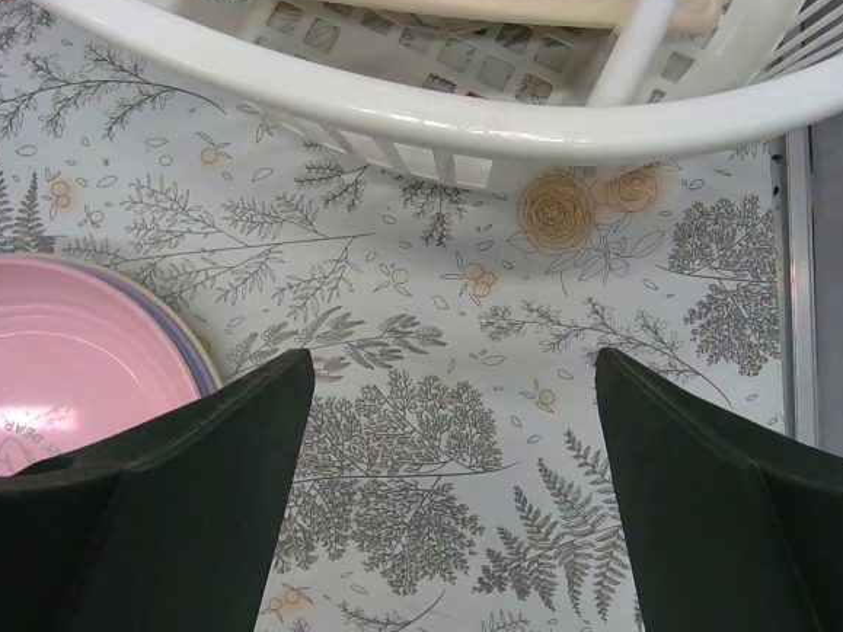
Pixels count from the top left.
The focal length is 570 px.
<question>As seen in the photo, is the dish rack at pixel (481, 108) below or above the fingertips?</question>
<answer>above</answer>
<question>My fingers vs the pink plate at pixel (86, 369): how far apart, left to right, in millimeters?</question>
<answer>left by 166 mm</answer>
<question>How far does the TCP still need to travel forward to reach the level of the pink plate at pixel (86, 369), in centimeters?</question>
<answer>approximately 5.4 cm</answer>
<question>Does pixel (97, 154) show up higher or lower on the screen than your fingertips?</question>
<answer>higher</answer>
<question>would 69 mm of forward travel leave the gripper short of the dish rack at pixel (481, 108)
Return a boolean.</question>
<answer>false</answer>
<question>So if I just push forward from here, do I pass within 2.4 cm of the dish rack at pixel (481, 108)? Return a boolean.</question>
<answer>false</answer>
